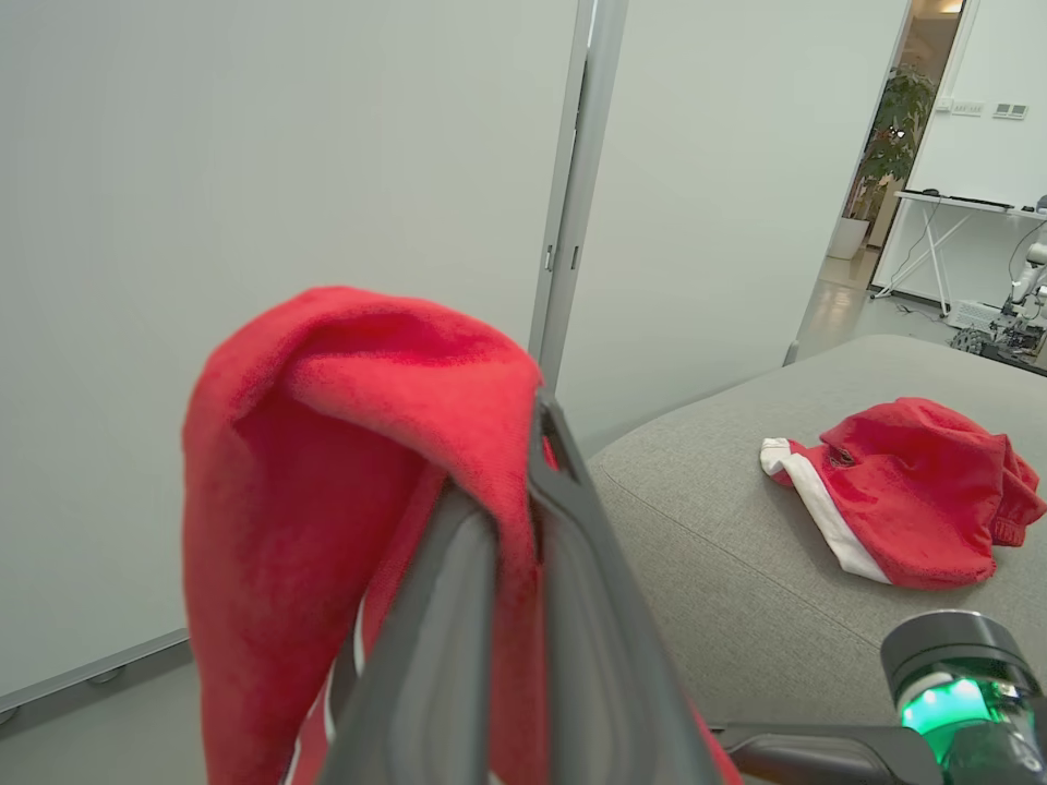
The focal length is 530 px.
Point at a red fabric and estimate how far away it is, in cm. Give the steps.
Position in the image: (934, 492)
Edge pixels: (855, 536), (991, 434)
Size in the image = √((991 - 855)² + (536 - 434)²) = 170 px
Real size ≈ 12.7 cm
Depth = focal length × real size / size in the image = 530 × 12.7 / 170 = 39.6 cm
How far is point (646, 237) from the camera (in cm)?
85.4
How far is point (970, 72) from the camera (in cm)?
280.1
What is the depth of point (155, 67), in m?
0.39
